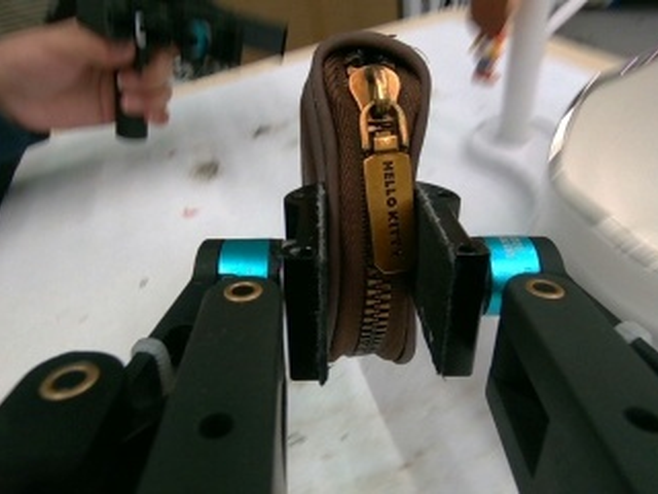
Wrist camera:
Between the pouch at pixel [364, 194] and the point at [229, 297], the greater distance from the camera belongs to the pouch at pixel [364, 194].
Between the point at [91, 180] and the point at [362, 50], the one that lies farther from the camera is the point at [91, 180].
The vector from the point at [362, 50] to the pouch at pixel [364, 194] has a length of 0.04 m.
